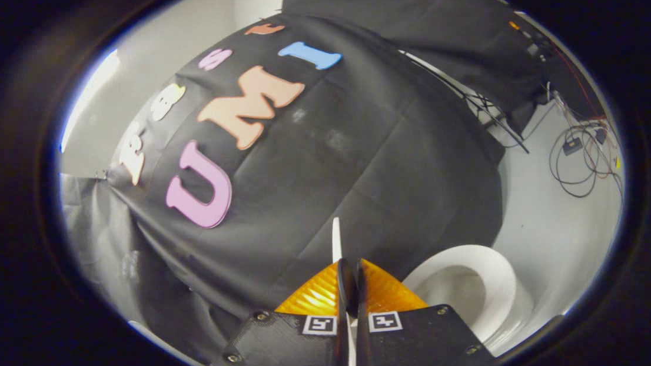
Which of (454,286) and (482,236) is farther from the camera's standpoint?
(482,236)

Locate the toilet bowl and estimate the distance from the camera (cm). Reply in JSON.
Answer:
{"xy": [495, 276], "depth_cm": 17.6}

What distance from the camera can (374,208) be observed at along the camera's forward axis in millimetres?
643

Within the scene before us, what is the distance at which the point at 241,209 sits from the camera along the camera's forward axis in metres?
0.649

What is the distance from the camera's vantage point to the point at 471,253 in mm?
270

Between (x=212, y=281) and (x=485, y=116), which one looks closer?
(x=212, y=281)

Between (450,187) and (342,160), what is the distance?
0.429m

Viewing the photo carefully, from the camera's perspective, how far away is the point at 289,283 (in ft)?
2.038

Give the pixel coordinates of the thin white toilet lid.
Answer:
[335,238]

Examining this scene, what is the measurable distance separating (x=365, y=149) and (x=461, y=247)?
49.2cm

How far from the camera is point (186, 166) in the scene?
0.648 meters

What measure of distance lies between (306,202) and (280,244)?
0.645ft

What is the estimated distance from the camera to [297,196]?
25.92 inches

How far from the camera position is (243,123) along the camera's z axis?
66.8cm

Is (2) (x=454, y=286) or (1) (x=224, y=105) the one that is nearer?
(2) (x=454, y=286)

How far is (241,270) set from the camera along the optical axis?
2.028ft

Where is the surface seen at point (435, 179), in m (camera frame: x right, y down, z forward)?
(0.404, -0.019, 0.633)

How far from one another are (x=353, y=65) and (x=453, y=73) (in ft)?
1.734

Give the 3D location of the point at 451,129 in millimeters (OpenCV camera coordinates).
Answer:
(525, -269, 667)
